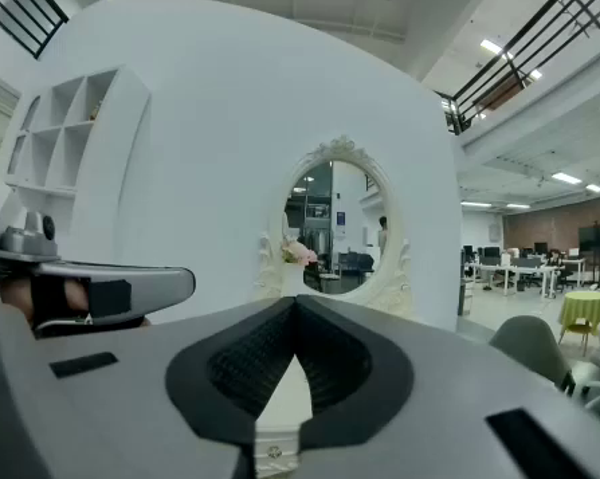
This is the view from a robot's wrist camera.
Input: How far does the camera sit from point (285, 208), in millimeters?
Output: 801
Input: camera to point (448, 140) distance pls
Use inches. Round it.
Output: 33
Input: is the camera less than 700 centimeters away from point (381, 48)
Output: Yep.
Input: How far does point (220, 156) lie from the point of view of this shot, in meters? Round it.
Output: 0.78
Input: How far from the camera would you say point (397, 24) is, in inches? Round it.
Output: 99
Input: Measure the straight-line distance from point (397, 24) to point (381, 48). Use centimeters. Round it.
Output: 69
